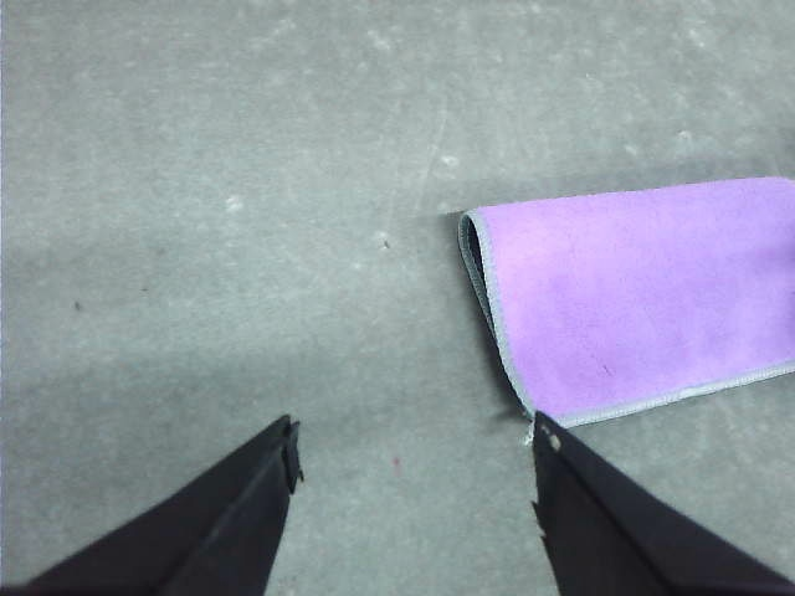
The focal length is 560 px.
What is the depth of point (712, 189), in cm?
36.2
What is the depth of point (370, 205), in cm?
31.2
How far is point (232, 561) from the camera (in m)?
0.09
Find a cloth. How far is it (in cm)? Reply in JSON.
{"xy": [627, 303], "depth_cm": 32.0}
